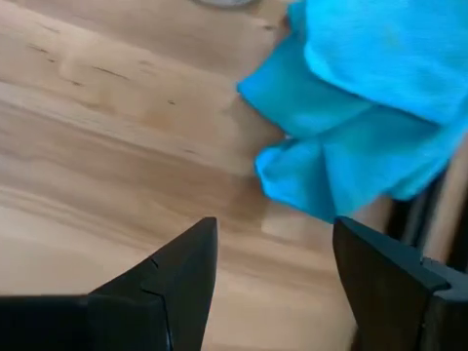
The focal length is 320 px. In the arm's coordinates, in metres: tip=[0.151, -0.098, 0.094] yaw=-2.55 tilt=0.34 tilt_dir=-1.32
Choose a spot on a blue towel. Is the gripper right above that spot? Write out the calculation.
Blue towel: at (400, 88)
Going straight down, the gripper lands at: (247, 197)
Error right in the picture ≈ 0.081 m
Error up in the picture ≈ 0.065 m
Picture right, in the arm's axes = (cos(yaw), sin(yaw)) = (cos(-2.55), sin(-2.55)) = (-0.830, -0.558)
Picture up, in the arm's axes = (-sin(yaw), cos(yaw)) = (0.558, -0.830)
Move = error right × picture right + error up × picture up = 0.081 × (-0.830, -0.558) + 0.065 × (0.558, -0.830) = (-0.031, -0.099) m
New position = tip + move = (0.151, -0.098) + (-0.031, -0.099) = (0.120, -0.197) m
Distance to move = √((-0.031)² + (-0.099)²) = 0.104 m
Lined up (within 0.02 m)? 0.104 ≥ 0.02, so no
